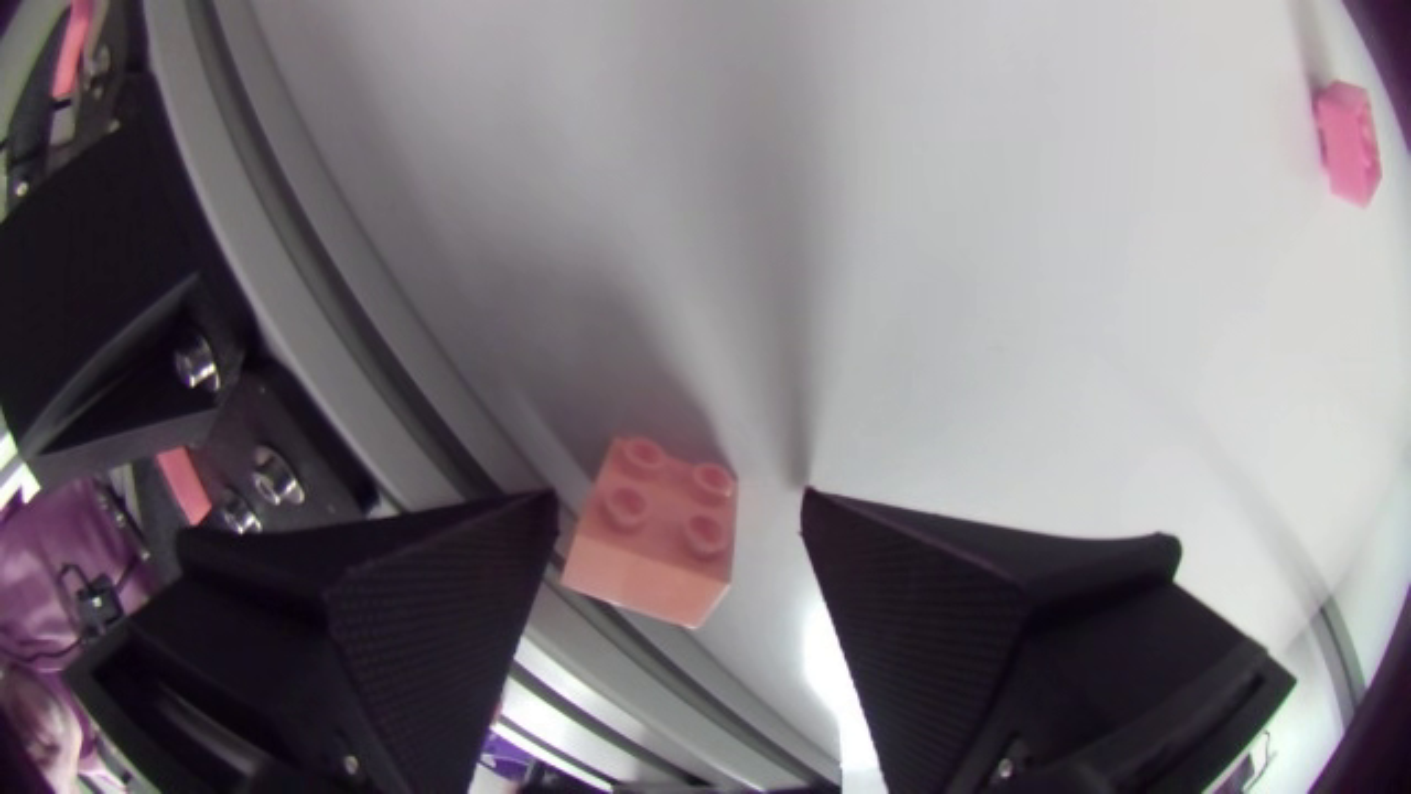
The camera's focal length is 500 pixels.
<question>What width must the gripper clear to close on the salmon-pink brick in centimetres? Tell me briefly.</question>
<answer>To fit around the salmon-pink brick, the fingers should spread 3.1cm.</answer>
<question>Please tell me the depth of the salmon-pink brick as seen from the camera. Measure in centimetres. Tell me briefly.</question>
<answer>The depth of the salmon-pink brick is 9.3cm.</answer>
